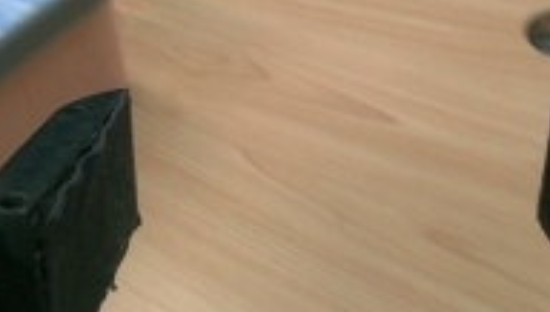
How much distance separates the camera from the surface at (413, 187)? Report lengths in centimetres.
27.4 centimetres.

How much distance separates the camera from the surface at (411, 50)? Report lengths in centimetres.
33.3 centimetres.

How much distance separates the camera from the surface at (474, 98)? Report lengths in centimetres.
30.7 centimetres.

